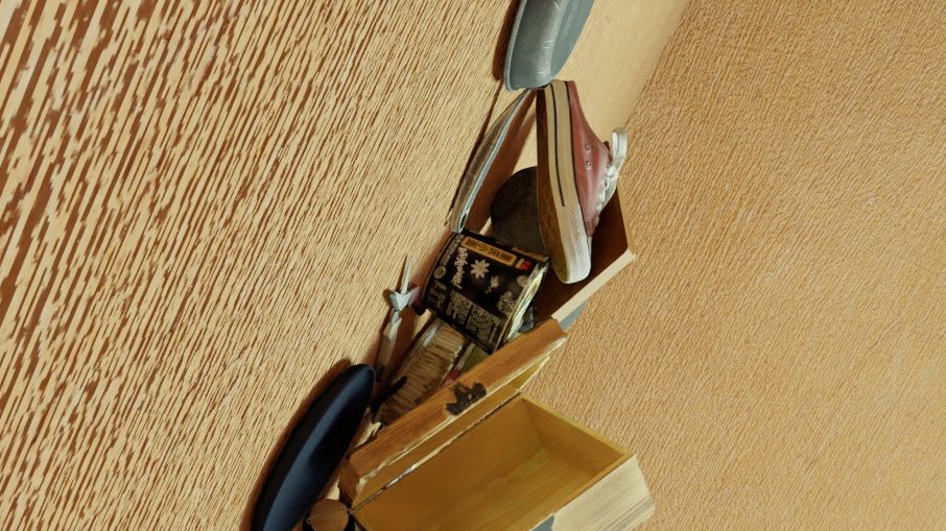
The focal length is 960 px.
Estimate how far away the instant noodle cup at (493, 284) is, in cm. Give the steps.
Edges: (532, 253), (484, 351)
True size parallel to the image plane ≈ 12.6 cm
Size in pixels = √((532 − 484)² + (351 − 253)²) = 109 px
Distance = focal length × true size / size in pixels = 960 × 12.6 / 109 = 111.0 cm
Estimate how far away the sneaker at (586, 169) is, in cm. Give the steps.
Edges: (570, 80), (574, 283)
True size parallel to the image plane ≈ 23.6 cm
Size in pixels = √((574 − 570)² + (283 − 80)²) = 203 px
Distance = focal length × true size / size in pixels = 960 × 23.6 / 203 = 111.6 cm
